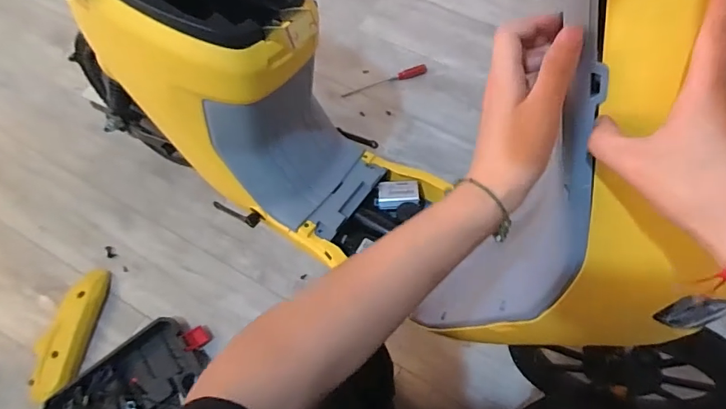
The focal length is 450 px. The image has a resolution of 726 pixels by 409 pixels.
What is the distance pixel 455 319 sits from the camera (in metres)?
0.653

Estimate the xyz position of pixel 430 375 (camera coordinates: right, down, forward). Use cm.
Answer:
(14.1, 35.4, 92.0)

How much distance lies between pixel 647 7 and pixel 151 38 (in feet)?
1.913

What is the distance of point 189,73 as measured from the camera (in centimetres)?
63.5

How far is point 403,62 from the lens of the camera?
131.2cm

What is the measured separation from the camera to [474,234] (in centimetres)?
30.8

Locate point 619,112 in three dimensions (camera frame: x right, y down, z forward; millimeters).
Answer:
(175, -63, 297)

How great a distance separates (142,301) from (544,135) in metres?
1.043

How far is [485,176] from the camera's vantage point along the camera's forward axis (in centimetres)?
30.7

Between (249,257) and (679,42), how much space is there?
3.166 ft

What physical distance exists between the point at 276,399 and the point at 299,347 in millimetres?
35

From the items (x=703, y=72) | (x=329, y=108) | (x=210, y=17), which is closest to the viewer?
(x=703, y=72)

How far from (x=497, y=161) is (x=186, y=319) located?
0.946m

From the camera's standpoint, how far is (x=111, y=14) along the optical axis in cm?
63.0

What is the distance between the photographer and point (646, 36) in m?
0.268

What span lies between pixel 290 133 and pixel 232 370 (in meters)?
0.536

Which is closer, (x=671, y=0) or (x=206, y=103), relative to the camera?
(x=671, y=0)

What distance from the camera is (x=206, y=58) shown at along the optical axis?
61.5 centimetres

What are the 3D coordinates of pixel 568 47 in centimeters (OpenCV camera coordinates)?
(12.9, -9.8, 27.3)

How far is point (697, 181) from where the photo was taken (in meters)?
0.239

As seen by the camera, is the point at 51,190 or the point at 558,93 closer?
the point at 558,93

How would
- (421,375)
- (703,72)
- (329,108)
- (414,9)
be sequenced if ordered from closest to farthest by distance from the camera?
1. (703,72)
2. (421,375)
3. (329,108)
4. (414,9)
